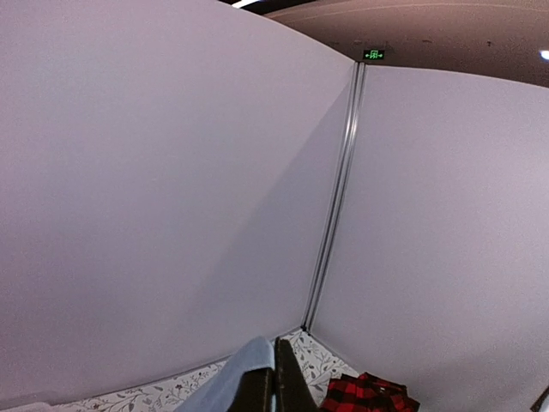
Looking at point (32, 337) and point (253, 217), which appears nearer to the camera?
point (32, 337)

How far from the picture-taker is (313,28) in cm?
286.9

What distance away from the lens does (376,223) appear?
2.710 ft

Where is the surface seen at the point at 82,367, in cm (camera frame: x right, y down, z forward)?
(-45.7, 39.9, 52.6)

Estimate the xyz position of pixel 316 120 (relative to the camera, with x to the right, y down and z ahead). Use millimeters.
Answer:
(121, -224, 775)

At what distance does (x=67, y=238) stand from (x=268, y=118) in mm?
508

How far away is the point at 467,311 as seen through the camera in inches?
23.79

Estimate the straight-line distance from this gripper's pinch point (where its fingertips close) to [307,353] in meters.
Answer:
0.919

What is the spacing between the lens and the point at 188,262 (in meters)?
0.648

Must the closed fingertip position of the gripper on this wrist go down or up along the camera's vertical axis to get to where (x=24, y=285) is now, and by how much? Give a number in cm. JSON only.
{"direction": "down", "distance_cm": 11.0}

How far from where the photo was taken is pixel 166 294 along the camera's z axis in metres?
0.634

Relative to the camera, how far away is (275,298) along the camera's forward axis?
2.924 feet

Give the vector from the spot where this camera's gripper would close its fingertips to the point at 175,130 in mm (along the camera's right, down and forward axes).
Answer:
(-189, -193, 445)

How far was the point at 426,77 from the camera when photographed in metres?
0.667

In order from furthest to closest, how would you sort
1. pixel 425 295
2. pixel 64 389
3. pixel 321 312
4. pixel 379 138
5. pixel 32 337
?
1. pixel 321 312
2. pixel 379 138
3. pixel 425 295
4. pixel 64 389
5. pixel 32 337

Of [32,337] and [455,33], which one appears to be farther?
[455,33]

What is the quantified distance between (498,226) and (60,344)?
3.433 ft

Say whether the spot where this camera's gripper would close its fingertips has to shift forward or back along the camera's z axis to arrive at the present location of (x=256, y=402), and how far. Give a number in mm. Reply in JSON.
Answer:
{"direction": "back", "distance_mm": 35}

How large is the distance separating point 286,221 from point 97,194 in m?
0.502

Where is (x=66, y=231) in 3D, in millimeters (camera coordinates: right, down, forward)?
(-384, 54, 452)

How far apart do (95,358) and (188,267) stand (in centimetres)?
33.6

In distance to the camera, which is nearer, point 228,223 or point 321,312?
point 228,223

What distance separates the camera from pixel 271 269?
2.741ft

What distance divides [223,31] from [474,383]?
1.073 m

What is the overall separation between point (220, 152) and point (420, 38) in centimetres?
279.2

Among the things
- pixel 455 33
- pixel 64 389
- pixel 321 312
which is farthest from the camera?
pixel 455 33

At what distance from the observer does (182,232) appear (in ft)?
2.024
